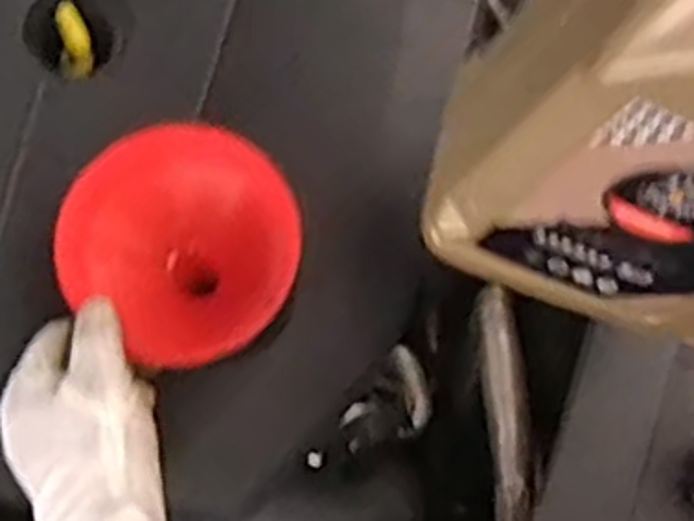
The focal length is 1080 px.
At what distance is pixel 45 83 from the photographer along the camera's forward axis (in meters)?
0.659

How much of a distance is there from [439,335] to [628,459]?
34.2cm

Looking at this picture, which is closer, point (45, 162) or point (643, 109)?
point (643, 109)

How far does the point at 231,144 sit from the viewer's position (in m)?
0.582

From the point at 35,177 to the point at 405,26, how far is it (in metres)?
0.271

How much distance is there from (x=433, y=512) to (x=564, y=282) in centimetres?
31.9

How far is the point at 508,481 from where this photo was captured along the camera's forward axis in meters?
0.751

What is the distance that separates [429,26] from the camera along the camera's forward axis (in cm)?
74.7

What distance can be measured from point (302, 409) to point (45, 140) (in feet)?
0.875

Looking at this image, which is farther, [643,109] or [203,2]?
[203,2]

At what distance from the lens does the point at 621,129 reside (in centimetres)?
44.3

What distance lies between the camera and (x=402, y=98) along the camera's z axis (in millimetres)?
738

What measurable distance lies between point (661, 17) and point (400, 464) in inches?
19.20

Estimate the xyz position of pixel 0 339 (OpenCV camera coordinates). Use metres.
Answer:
(-0.197, 0.045, 0.610)

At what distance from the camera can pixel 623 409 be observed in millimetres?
680

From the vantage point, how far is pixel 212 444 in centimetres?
73.1

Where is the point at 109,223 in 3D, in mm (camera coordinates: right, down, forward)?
(-127, -19, 574)

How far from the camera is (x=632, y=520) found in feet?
2.181

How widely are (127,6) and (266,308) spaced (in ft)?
0.749

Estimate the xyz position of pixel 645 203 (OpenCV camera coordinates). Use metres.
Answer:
(0.134, -0.025, 0.486)
